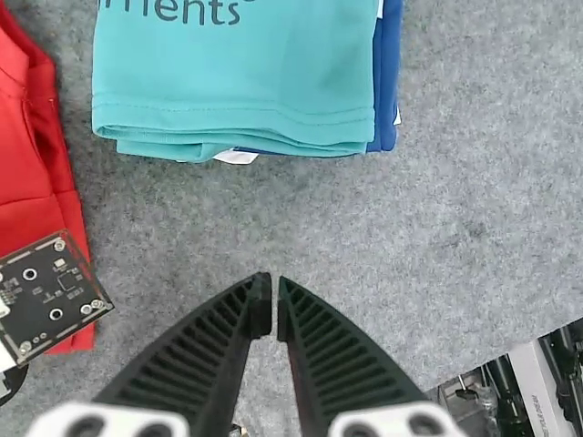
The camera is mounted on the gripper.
- Between the circuit board at x=46, y=301 and the teal shirt at x=238, y=74, which is nearer the lens?
- Pretty sure it's the circuit board.
- what is distance of the blue shirt at x=391, y=74 to the camera
Roughly is fine.
- Maybe 22 centimetres.
- Out of pixel x=323, y=25 and pixel x=540, y=349, which one is the farther away?
- Pixel x=540, y=349 is more distant.
- What is the depth separation between pixel x=73, y=187 and pixel x=419, y=205, the farther of the two? Roughly is fine.
- Roughly 4 centimetres.
- What is the true 3D distance from the blue shirt at x=391, y=74 to the circuit board at x=46, y=301? Roughly is fine.
- They're about 20 centimetres apart.
- Which of pixel x=250, y=288 and pixel x=137, y=343 is at the front, depth-wise?
- Pixel x=250, y=288, by the look of it.
- depth of pixel x=396, y=74
Roughly is fine.
- It's about 22 centimetres away.
